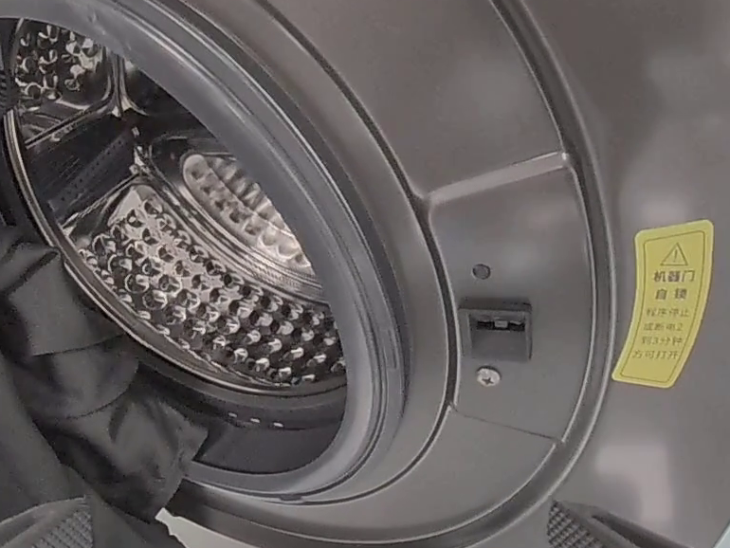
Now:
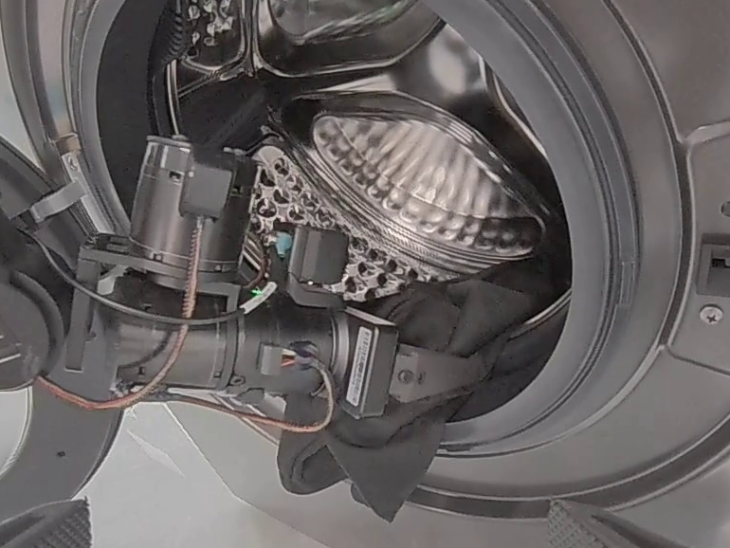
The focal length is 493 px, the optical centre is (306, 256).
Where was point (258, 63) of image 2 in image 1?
[125, 103]
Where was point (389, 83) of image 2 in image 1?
hidden
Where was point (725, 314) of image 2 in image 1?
[503, 376]
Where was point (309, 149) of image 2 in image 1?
[180, 187]
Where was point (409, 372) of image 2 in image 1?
moved
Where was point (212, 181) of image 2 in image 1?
moved
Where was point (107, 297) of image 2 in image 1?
moved
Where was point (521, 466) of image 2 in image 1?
[354, 514]
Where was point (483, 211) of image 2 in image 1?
hidden
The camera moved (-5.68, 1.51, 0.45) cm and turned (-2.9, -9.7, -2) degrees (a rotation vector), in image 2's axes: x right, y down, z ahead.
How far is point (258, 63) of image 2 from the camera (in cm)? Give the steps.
Match in image 1: (125, 103)
Lens distortion: too large to triangulate
Depth by eye: about 56.6 cm
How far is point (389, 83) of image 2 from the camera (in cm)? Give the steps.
Match in image 1: hidden, so can't triangulate
Depth by eye: about 49.3 cm
